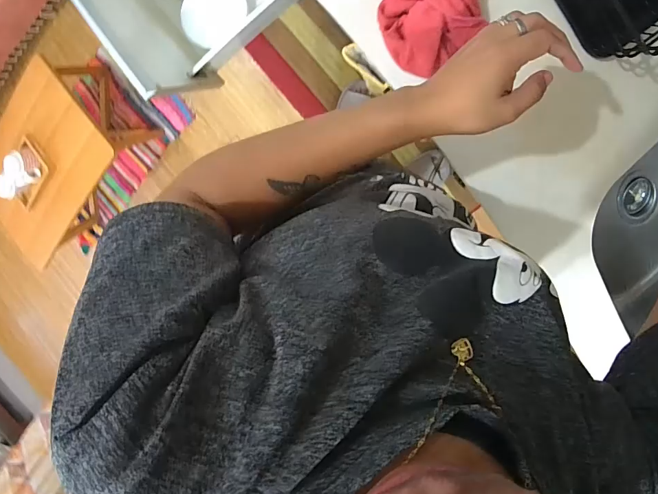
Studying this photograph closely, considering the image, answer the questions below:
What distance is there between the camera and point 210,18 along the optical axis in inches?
28.71

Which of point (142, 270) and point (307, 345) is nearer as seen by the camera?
point (307, 345)

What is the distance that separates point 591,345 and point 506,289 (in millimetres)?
473

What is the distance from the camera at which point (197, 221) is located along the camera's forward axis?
0.864ft

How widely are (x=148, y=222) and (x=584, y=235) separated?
0.533m

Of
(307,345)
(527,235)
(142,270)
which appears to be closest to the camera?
(307,345)

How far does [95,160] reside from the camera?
105.2 cm

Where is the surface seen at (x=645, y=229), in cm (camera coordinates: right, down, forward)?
(66.2, -2.0, 70.6)

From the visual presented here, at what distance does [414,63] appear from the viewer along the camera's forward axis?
0.445 meters

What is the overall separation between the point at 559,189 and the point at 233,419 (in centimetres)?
48.5

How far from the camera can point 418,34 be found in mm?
425

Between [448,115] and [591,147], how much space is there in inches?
12.10

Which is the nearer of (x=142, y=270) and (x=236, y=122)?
(x=142, y=270)

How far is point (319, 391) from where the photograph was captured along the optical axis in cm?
18.7

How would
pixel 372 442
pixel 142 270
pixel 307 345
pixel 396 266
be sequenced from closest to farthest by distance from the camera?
1. pixel 372 442
2. pixel 307 345
3. pixel 142 270
4. pixel 396 266

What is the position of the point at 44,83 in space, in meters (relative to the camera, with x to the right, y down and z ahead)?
(-0.879, -0.474, 1.005)

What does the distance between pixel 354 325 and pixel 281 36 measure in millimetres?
1307

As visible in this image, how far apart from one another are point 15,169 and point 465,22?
1240mm

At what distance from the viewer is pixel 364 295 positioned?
22.3 centimetres

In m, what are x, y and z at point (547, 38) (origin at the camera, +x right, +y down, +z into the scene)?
(0.159, -0.148, 0.249)

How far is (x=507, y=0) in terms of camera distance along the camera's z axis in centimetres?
41.1

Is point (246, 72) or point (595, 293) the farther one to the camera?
point (246, 72)

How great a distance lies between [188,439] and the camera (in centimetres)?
16.2
